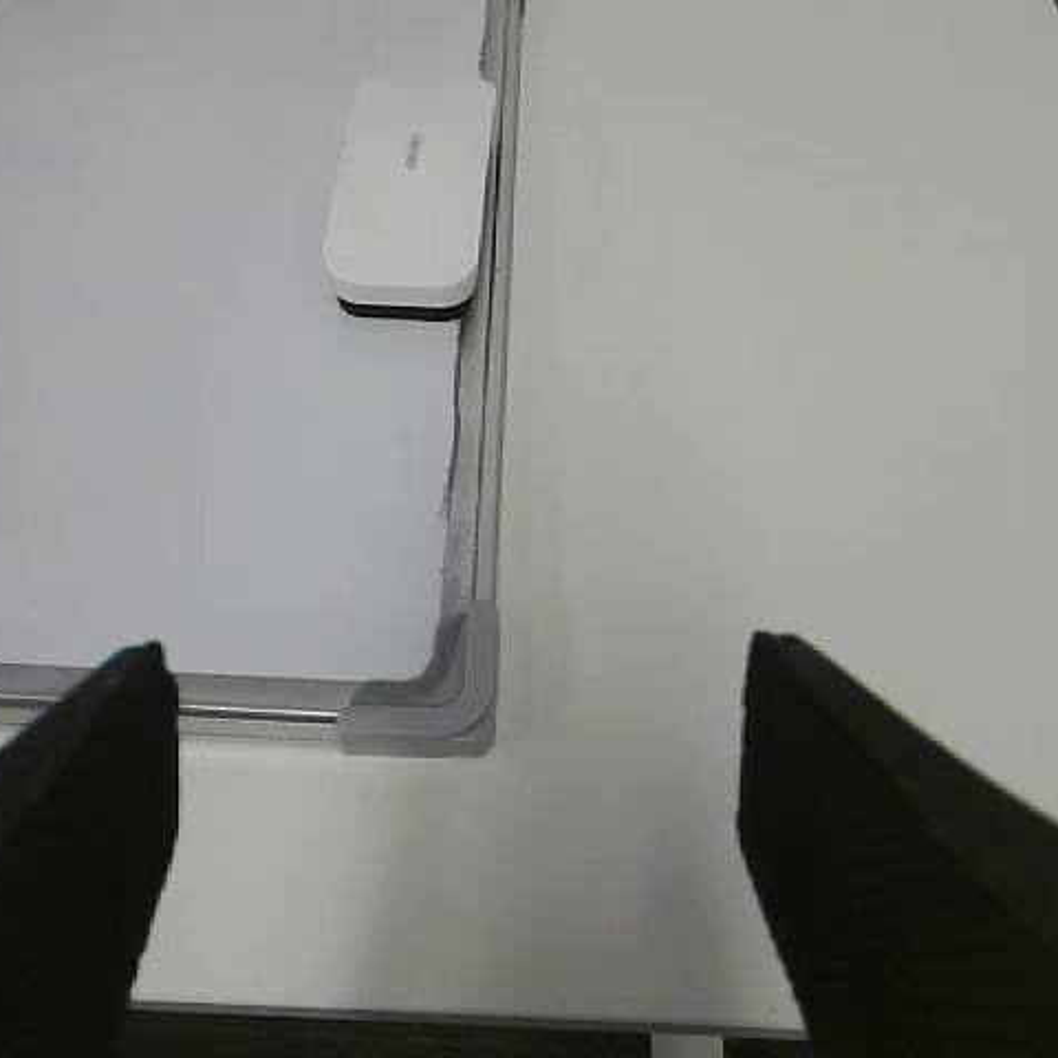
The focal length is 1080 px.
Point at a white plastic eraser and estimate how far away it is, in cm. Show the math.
Location: (408, 192)
Endpoints: (335, 187), (484, 203)
Size in the image = sqrt((484 - 335)^2 + (203 - 187)^2) = 150 px
True size ≈ 6.2 cm
Distance from the camera = focal length * true size / size in the image = 1080 * 6.2 / 150 = 44.6 cm
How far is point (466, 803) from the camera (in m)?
0.330
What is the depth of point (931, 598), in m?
0.369
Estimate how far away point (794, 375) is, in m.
0.425
